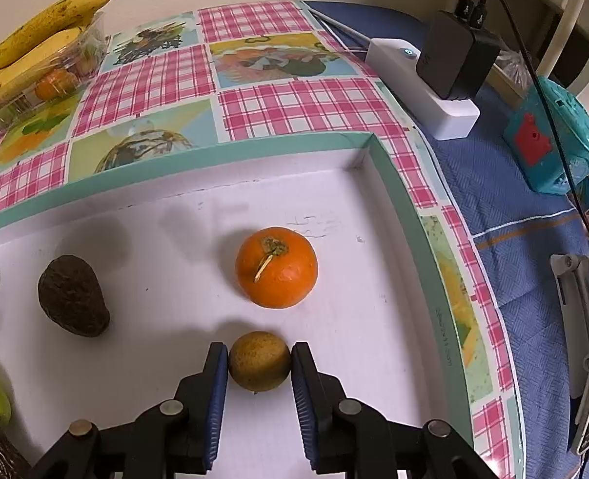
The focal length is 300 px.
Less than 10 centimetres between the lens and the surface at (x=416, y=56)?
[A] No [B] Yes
[A]
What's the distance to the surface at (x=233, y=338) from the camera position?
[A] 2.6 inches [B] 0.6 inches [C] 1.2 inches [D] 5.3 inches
[D]
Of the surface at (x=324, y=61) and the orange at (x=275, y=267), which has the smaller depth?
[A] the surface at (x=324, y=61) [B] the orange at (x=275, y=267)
[B]
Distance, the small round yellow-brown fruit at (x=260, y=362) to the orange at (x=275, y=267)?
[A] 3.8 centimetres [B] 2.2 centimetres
[A]
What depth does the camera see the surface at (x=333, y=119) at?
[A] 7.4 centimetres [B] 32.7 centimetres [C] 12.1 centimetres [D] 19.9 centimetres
[D]
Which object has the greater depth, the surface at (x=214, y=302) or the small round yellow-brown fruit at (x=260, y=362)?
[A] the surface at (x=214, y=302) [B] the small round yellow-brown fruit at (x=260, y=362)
[A]
